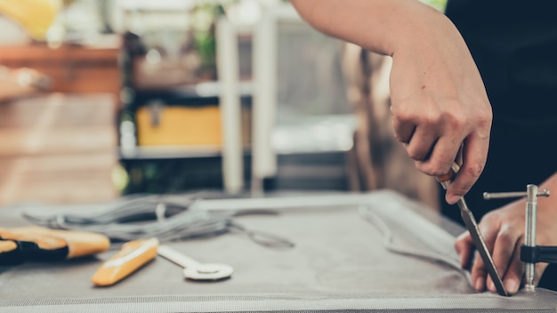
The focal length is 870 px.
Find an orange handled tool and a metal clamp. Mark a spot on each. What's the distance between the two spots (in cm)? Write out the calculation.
Orange handled tool: at (125, 261), depth ≈ 92.9 cm
Metal clamp: at (529, 231), depth ≈ 83.3 cm
Offset across the image ≈ 40.5 cm
Depth offset = 92.9 - 83.3 = 9.6 cm
Straight-line distance = sqrt(offset across the image^2 + depth offset^2) = sqrt(40.5^2 + 9.6^2) = 41.6 cm
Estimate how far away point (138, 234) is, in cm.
110.3
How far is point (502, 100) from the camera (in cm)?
105.8
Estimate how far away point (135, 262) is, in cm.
94.8
